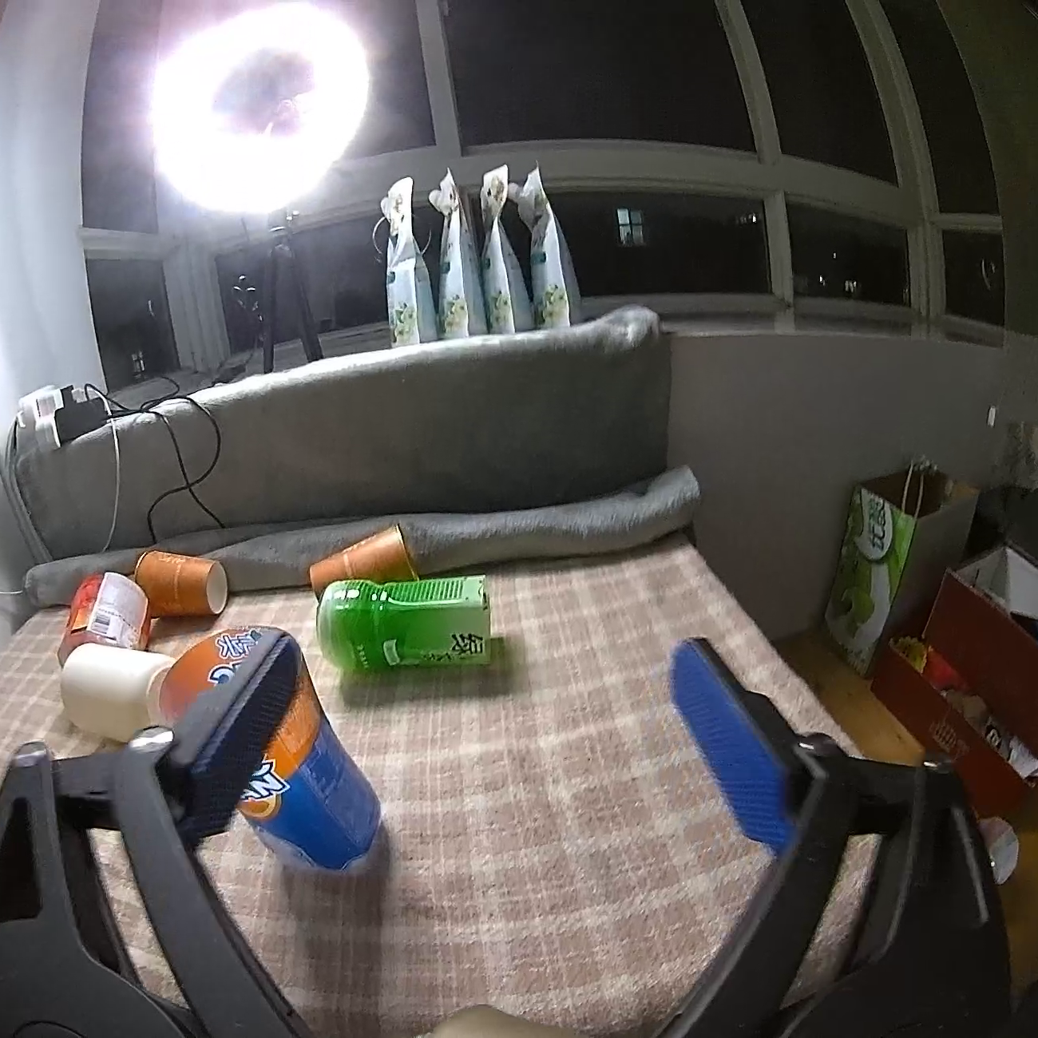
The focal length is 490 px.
**Question:** What's the green bottle's width? Give it in meters.
**Answer:** About 0.059 metres.

**Question:** Order the grey blanket seen at (259, 556) and the green bottle by distance to the camera: which is closest?
**Answer:** The green bottle sits closer.

